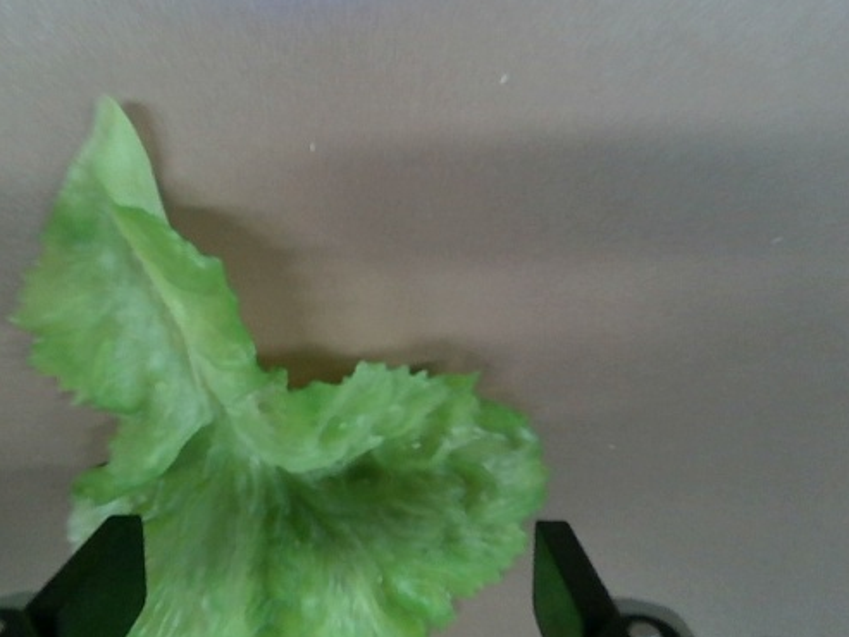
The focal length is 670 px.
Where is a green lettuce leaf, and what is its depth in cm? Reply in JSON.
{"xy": [324, 517], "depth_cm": 18.3}
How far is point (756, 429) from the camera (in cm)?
19.0
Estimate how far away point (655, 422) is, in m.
0.187
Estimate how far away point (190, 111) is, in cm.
15.5
